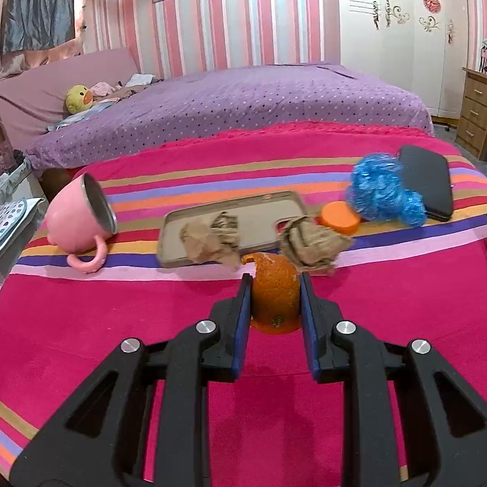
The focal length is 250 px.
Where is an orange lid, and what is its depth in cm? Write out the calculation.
Location: (339, 223)
Endpoints: (322, 207), (359, 226)
Size in pixels = sqrt((359 - 322)^2 + (226 - 207)^2) = 42 px
Actual size: about 4.1 cm
Depth = focal length * actual size / size in pixels = 250 * 4.1 / 42 = 24.4 cm
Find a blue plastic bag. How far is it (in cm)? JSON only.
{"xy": [383, 193], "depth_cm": 21.3}
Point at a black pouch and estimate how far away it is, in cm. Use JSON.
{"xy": [425, 181], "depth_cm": 26.2}
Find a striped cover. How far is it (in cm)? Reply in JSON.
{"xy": [113, 326], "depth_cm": 15.4}
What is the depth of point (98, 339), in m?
0.143
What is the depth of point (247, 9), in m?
1.926
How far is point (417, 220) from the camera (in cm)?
21.4
